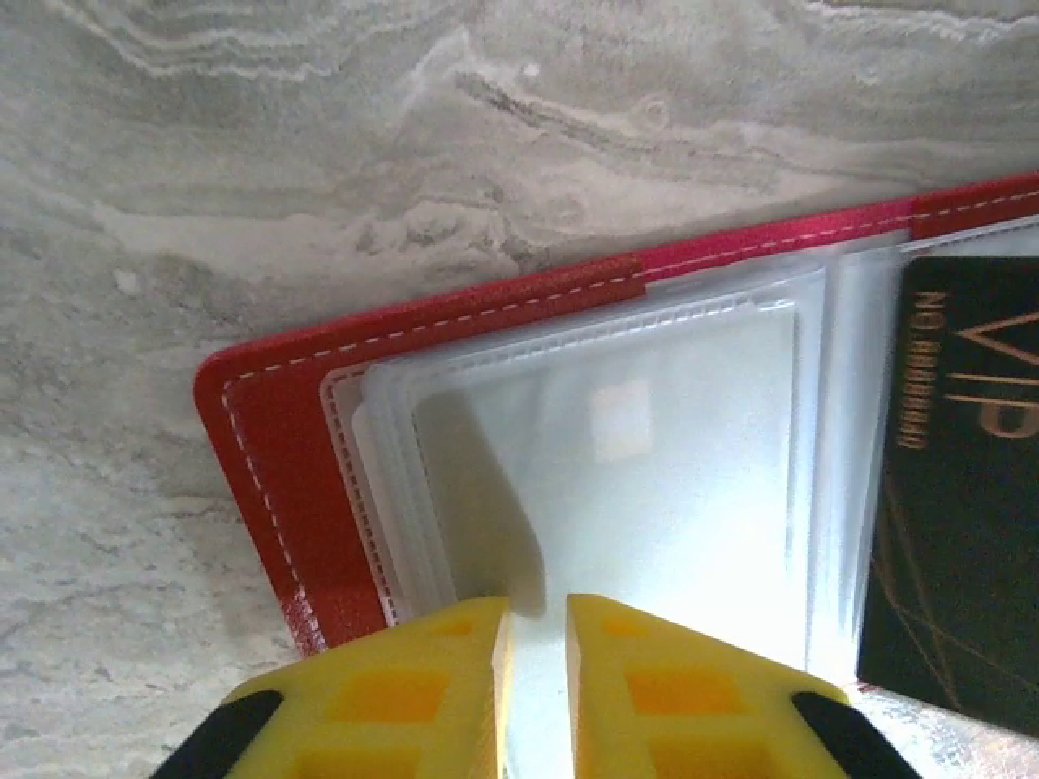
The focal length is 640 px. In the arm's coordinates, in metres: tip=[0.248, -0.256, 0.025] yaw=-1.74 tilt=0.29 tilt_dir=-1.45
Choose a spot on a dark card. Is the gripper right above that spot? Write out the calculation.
Dark card: at (958, 487)
Where the gripper would land: (526, 605)
Error right in the picture ~ 0.068 m
Error up in the picture ~ 0.016 m
Picture right, in the arm's axes = (cos(yaw), sin(yaw)) = (cos(-1.74), sin(-1.74)) = (-0.168, -0.986)
Picture up, in the arm's axes = (-sin(yaw), cos(yaw)) = (0.986, -0.168)
Move = error right * picture right + error up * picture up = 0.068 * (-0.168, -0.986) + 0.016 * (0.986, -0.168) = (0.004, -0.070) m
Target = tip + move = (0.248, -0.256) + (0.004, -0.070) = (0.252, -0.326) m
Distance to move = sqrt(0.004**2 + (-0.070)**2) = 0.070 m
Lined up (within 0.02 m)? 0.070 >= 0.02, so no
